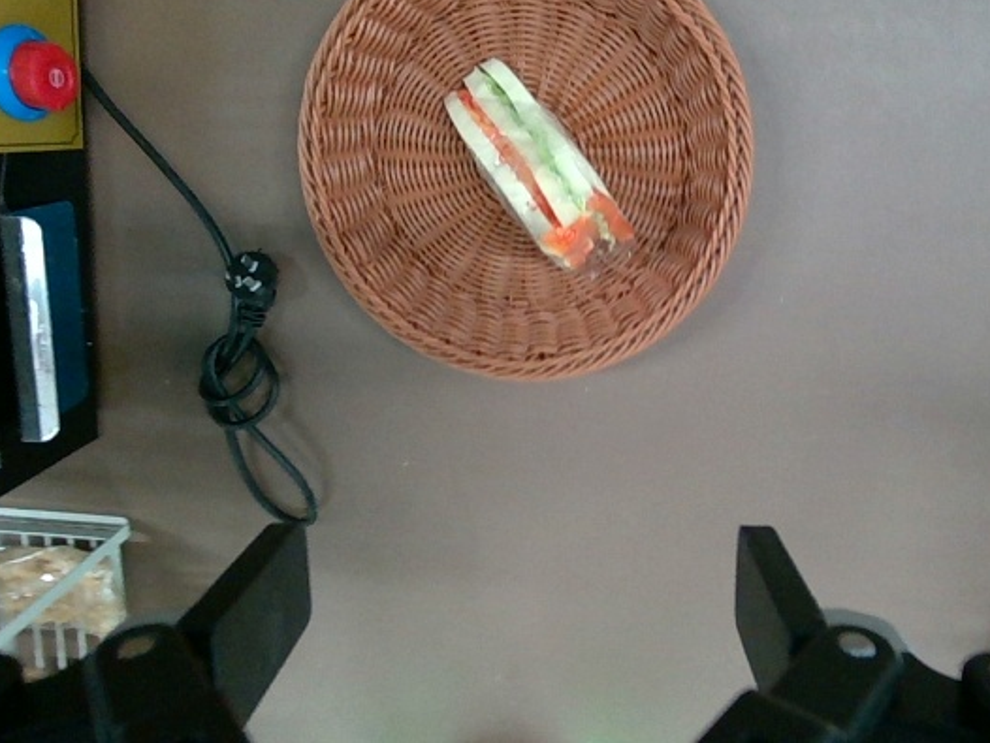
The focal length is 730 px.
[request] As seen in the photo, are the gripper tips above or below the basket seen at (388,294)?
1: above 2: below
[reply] 2
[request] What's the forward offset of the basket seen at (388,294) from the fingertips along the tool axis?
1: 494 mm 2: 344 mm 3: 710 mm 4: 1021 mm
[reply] 2
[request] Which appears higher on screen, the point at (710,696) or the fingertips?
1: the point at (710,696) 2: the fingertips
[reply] 2
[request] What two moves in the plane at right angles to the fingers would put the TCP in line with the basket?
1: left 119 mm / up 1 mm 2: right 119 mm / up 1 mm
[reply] 1
